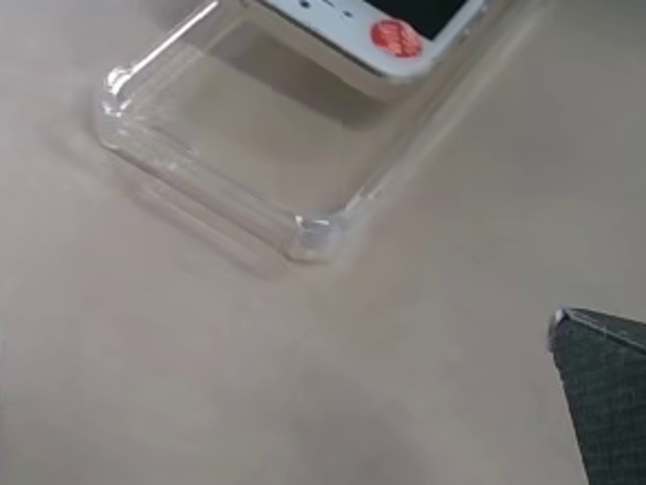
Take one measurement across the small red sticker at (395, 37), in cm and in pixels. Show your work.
Physical size ≈ 1.1 cm
Endpoints: (373, 26), (420, 49)
Apparent size = √((420 − 373)² + (49 − 26)²) = 52 px
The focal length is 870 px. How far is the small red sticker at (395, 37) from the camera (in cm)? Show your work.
Distance from the camera = focal length × physical size ÷ apparent size = 870 × 1.1 ÷ 52 = 18.4 cm
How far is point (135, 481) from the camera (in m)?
0.13
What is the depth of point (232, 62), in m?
0.18
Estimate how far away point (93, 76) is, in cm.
17.5
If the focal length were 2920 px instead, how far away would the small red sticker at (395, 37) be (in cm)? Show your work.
Distance from the camera = focal length × physical size ÷ apparent size = 2920 × 1.1 ÷ 52 = 61.8 cm
